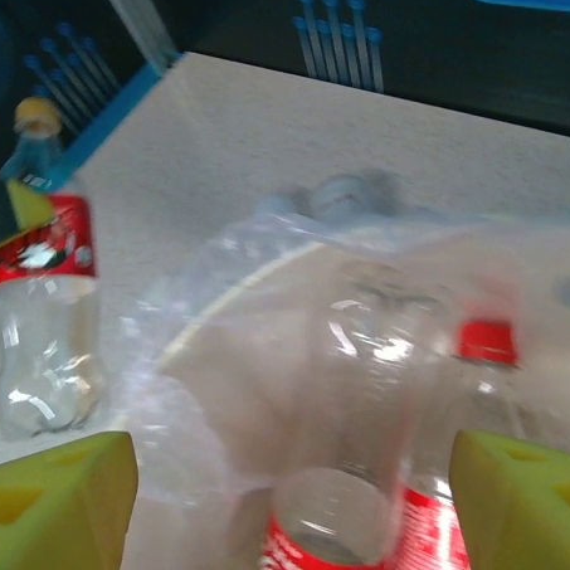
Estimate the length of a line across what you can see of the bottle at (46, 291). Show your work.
Actual span ≈ 25.9 cm
Opposite edges: (41, 98), (51, 430)
Apparent span = sqrt((51 - 41)^2 + (430 - 98)^2) = 332 px
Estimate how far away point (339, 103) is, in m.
0.676
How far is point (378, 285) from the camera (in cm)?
19.8
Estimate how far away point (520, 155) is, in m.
0.554
